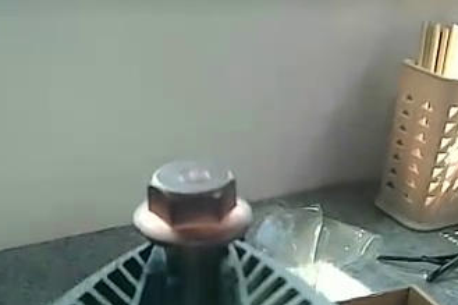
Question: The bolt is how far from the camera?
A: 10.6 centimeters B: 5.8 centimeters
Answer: A

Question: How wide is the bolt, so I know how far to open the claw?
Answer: 1.5 centimeters

